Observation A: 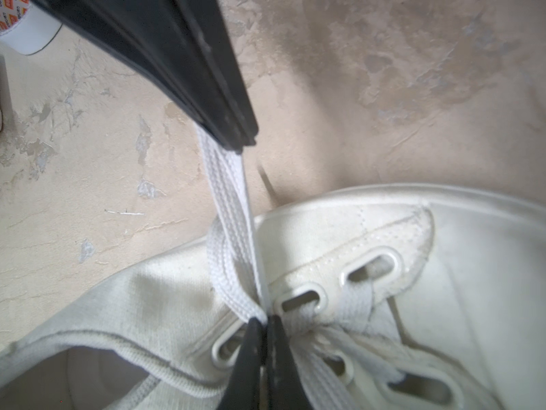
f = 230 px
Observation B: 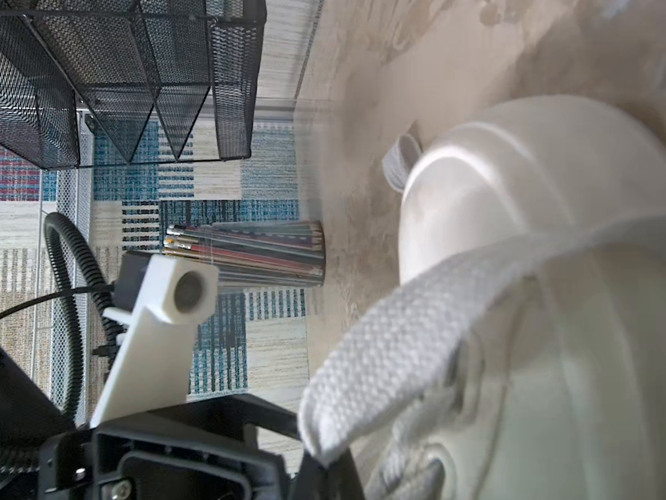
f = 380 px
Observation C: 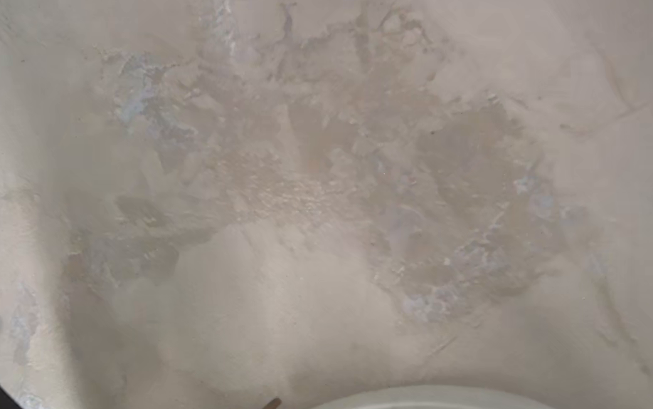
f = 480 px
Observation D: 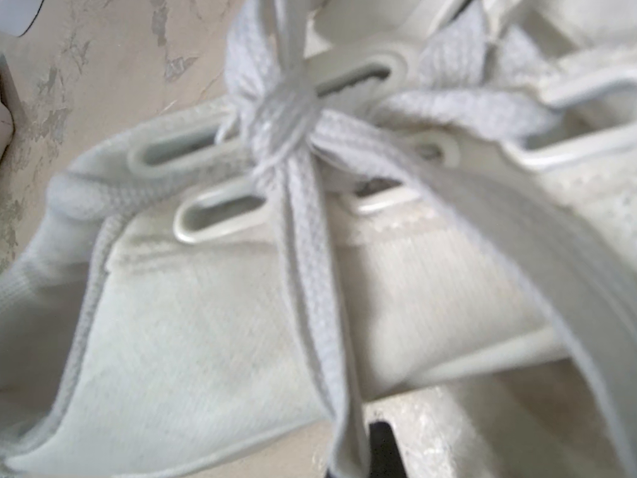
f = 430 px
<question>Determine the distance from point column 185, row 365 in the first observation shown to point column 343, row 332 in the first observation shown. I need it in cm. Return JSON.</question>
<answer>{"answer_cm": 6.0}</answer>
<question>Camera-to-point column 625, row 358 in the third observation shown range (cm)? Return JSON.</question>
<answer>{"answer_cm": 17.8}</answer>
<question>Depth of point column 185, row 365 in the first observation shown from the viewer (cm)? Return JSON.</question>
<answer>{"answer_cm": 8.5}</answer>
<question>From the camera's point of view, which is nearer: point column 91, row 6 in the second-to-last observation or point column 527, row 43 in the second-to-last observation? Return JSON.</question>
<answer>{"answer": "point column 527, row 43 in the second-to-last observation"}</answer>
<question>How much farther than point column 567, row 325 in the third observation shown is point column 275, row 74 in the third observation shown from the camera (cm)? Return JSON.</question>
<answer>{"answer_cm": 5.5}</answer>
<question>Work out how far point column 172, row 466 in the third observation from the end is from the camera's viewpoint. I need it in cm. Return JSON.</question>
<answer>{"answer_cm": 15.2}</answer>
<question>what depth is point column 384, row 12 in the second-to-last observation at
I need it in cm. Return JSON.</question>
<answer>{"answer_cm": 24.4}</answer>
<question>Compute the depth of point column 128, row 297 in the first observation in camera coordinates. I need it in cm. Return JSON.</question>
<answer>{"answer_cm": 9.5}</answer>
